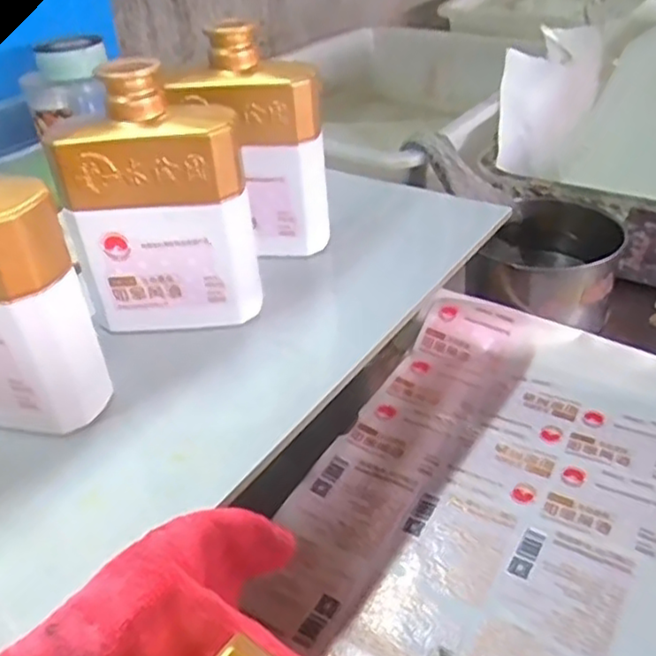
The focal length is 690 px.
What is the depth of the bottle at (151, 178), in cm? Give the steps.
Opposite edges: (151, 59), (151, 331)
Real size ~ 17.4 cm
Size in pixels = 331 - 59 = 272 px
Depth = focal length * real size / size in pixels = 690 * 17.4 / 272 = 44.1 cm
